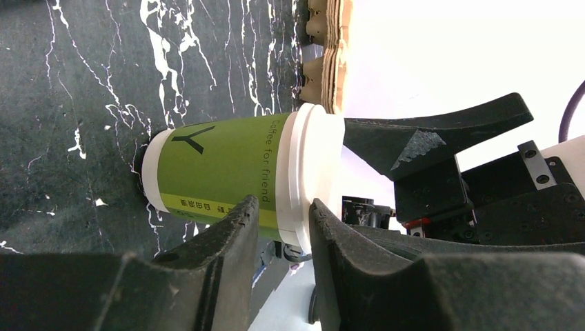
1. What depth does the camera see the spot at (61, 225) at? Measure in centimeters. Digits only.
15.0
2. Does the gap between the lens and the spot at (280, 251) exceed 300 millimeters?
Yes
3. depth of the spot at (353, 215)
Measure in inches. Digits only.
18.2
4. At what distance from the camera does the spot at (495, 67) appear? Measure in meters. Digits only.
0.597
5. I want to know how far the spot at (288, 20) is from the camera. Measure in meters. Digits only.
0.410
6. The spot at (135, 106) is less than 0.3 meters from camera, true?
Yes
